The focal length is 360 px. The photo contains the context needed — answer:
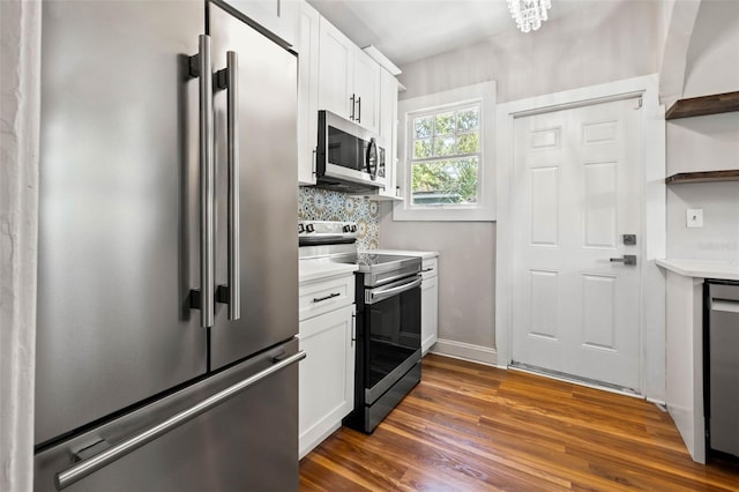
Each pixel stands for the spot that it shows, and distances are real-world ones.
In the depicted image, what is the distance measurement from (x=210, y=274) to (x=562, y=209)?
8.52 feet

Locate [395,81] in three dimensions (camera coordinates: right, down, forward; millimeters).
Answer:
(220, -1396, 3016)

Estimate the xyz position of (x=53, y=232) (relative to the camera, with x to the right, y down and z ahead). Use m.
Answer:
(-0.54, -0.02, 0.61)

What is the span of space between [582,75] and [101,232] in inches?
119

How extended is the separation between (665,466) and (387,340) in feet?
4.73

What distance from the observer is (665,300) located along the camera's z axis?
89.5 inches

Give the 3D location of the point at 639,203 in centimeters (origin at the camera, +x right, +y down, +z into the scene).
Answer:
(182, -28, 239)

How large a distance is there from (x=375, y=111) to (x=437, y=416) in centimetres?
216

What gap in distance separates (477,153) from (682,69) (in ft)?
4.32

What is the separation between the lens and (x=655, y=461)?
171 centimetres

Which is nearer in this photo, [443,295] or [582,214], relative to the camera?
[582,214]

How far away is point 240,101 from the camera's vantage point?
3.16ft

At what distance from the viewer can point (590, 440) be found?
1.88 meters

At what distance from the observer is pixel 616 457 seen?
1.74 m

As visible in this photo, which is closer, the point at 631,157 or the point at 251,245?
the point at 251,245

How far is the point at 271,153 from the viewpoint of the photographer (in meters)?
1.08

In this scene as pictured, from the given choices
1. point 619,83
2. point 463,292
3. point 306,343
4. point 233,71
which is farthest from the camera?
point 463,292

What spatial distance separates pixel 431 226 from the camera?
3.17 metres

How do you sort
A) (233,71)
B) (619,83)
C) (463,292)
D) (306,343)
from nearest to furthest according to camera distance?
(233,71)
(306,343)
(619,83)
(463,292)

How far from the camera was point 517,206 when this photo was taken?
284cm

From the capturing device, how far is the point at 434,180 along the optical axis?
319 centimetres

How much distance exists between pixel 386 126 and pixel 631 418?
2.56 metres

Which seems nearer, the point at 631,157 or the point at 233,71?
the point at 233,71
